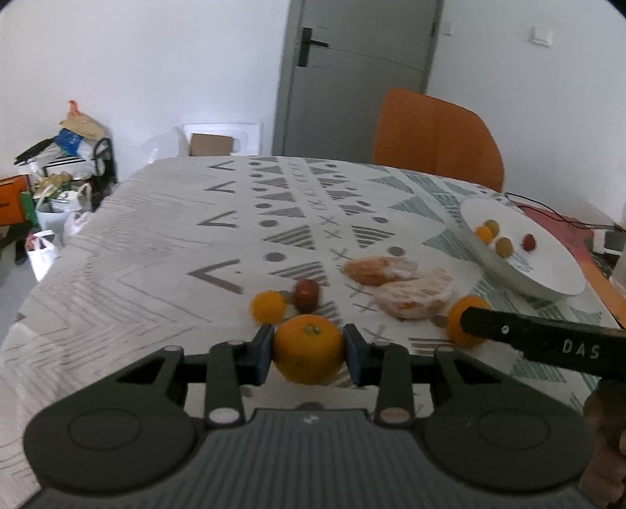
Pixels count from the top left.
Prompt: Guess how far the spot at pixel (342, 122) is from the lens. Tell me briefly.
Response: Close to 62.3 inches.

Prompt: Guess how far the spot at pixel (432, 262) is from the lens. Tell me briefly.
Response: Close to 11.4 inches.

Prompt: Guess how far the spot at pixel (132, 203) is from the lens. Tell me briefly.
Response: Close to 12.3 inches.

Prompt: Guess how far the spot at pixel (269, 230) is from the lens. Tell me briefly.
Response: Close to 11.5 inches.

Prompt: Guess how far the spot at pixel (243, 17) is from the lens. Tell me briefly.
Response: Close to 43.7 inches.

